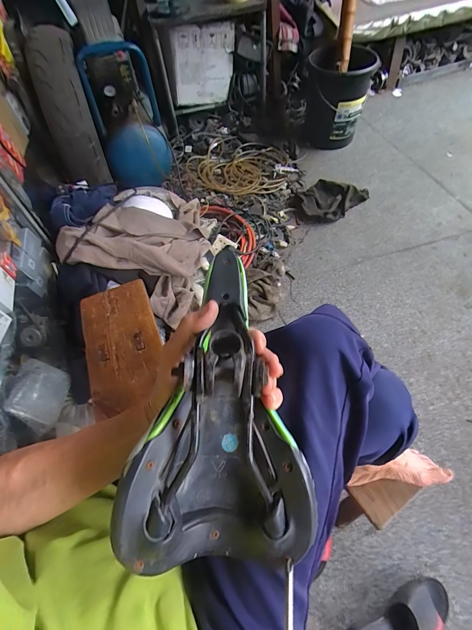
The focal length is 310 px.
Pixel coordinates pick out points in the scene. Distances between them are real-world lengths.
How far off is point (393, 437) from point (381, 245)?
1.121 metres

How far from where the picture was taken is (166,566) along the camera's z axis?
226 mm

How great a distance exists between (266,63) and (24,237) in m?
1.651

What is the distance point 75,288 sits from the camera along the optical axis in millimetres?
857

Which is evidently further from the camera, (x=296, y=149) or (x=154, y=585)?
(x=296, y=149)

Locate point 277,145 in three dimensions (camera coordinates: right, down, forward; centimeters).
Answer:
(23.1, -94.1, 172.2)

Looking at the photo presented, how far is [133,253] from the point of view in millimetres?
861

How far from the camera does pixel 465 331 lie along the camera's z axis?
1.036 m

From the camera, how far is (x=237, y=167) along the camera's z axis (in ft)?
5.043

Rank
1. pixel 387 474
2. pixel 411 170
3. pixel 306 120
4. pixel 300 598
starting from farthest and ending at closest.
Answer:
pixel 306 120
pixel 411 170
pixel 387 474
pixel 300 598

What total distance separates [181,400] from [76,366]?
0.692 meters

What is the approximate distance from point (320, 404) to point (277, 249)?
1051 mm

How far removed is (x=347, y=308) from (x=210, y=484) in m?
0.962

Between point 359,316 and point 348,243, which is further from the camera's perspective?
point 348,243

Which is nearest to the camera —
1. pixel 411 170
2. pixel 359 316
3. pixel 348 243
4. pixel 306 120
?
pixel 359 316

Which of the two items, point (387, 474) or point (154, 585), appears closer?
point (154, 585)

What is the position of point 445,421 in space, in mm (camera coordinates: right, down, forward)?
(592, 302, 878)

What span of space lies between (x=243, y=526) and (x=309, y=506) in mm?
56

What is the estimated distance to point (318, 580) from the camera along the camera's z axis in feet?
2.318

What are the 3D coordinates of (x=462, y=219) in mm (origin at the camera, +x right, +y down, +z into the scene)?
(989, -416, 1352)

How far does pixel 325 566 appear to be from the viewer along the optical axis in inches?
28.05

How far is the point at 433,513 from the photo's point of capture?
75.9 cm

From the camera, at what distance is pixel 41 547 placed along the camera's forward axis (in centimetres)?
25.7
